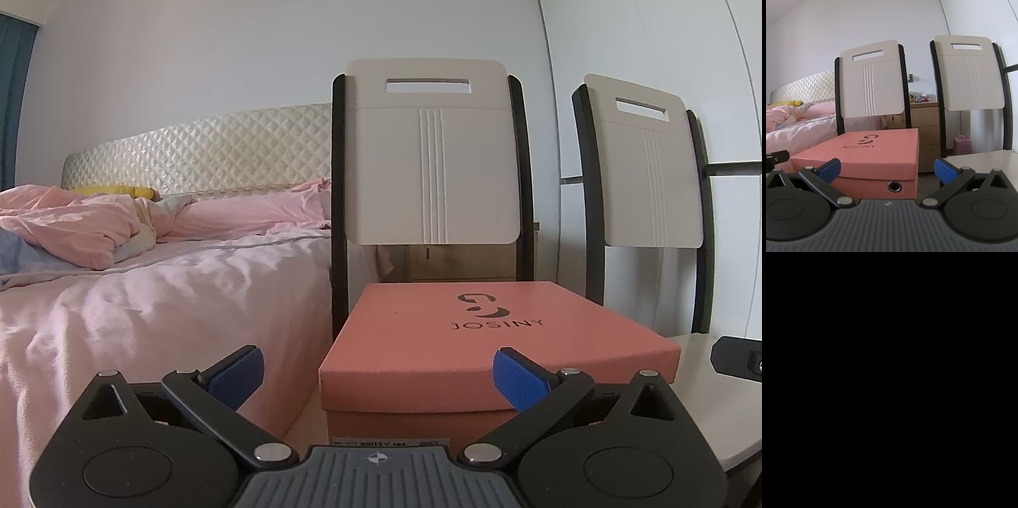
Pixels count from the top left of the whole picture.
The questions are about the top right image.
Give me the depth of the small pink box @ (962,145). Tell me briefly.
Answer: Approximately 111.9cm.
How much depth separates the surface at (774,200) from the surface at (962,129)? Tell me briefly.
Answer: Looks like 133.4cm.
Which one's nearer, the surface at (813,99) or the surface at (838,75)? Tell me briefly.
Answer: The surface at (838,75) is nearer the lens.
